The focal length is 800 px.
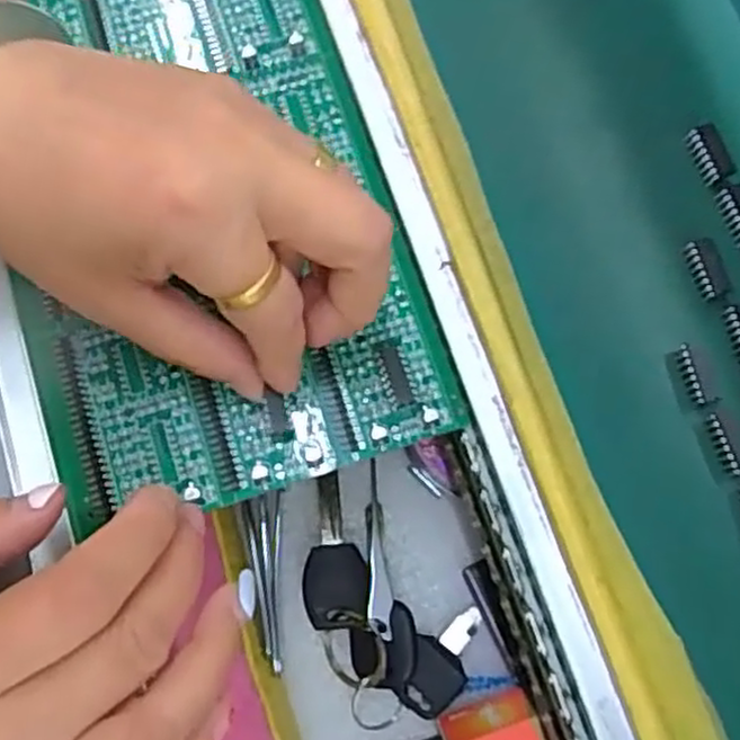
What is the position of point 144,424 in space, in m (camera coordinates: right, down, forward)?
(-0.071, 0.017, 0.250)

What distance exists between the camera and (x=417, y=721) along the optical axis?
30.4 cm

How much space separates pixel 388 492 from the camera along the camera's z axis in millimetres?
322

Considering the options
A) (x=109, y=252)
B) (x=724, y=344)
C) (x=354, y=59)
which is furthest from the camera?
(x=354, y=59)

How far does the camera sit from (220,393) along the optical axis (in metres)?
0.251

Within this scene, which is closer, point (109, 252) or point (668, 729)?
point (109, 252)

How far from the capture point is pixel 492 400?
0.250 m

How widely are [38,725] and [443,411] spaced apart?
0.139m

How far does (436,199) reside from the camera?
261 millimetres

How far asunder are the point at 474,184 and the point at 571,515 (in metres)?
0.108

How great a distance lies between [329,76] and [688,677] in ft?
0.730

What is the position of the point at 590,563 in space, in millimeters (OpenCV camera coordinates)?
(64, 56, 231)

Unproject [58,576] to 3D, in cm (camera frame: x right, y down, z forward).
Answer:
(-7.3, 4.8, 18.7)

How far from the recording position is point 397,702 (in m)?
0.303

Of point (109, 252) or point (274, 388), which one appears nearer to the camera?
point (109, 252)

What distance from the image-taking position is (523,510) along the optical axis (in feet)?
0.800

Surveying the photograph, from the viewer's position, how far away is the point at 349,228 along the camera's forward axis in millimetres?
196

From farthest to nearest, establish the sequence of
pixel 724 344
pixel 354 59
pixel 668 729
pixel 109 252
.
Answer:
pixel 354 59, pixel 724 344, pixel 668 729, pixel 109 252

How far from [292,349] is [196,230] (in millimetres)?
48

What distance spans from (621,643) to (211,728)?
0.114 m

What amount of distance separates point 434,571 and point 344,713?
6.3cm

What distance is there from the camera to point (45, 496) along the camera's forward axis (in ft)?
0.690

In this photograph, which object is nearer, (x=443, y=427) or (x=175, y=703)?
(x=175, y=703)
